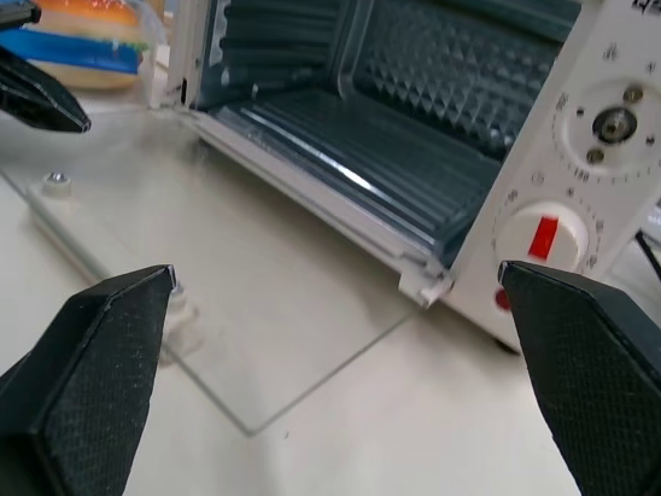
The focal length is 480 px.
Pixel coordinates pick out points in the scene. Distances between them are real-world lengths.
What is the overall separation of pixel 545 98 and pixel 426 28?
9.48 inches

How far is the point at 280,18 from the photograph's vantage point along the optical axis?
38.6cm

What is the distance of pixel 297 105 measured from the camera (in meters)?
0.423

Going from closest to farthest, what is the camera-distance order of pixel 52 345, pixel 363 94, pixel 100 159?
pixel 52 345, pixel 100 159, pixel 363 94

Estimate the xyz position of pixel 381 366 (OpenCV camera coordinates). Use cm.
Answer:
(2.5, 5.8, 23.5)

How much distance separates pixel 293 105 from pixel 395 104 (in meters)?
0.107

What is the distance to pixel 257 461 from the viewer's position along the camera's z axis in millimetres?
176

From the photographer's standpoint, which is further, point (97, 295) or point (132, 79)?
point (132, 79)

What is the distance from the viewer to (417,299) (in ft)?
0.864

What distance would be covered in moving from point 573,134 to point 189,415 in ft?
0.680

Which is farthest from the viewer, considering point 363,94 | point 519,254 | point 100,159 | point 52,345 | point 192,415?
point 363,94

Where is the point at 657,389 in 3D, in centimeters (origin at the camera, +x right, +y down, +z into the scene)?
(4.1, 1.8, 6.0)

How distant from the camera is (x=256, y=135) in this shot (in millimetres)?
357

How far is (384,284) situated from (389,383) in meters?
0.077

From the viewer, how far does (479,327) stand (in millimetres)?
273

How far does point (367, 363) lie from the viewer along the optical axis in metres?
0.234

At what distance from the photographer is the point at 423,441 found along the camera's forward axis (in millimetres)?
200

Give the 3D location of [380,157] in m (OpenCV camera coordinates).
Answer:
(0.039, -0.071, 0.374)

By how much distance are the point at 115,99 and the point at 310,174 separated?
0.830 feet

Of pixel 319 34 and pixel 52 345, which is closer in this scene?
pixel 52 345

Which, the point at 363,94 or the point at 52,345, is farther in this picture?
the point at 363,94

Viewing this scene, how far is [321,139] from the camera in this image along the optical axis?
0.378 m

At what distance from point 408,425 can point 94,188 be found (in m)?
0.248
